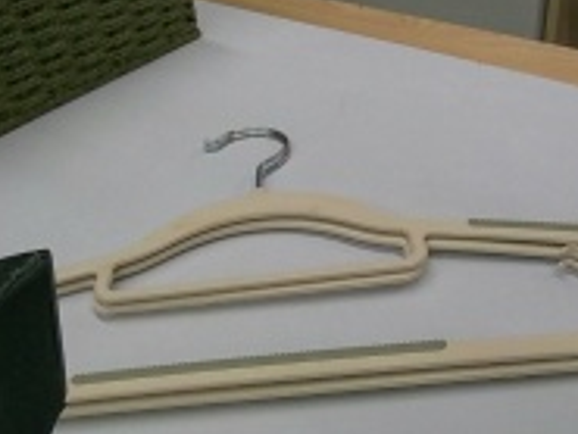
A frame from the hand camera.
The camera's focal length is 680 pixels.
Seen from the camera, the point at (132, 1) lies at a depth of 19.9 inches.
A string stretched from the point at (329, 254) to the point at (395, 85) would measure 7.1 inches.
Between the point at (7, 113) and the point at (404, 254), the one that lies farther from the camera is the point at (7, 113).
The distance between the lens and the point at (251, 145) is 16.7 inches.
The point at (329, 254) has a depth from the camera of 13.0 inches.
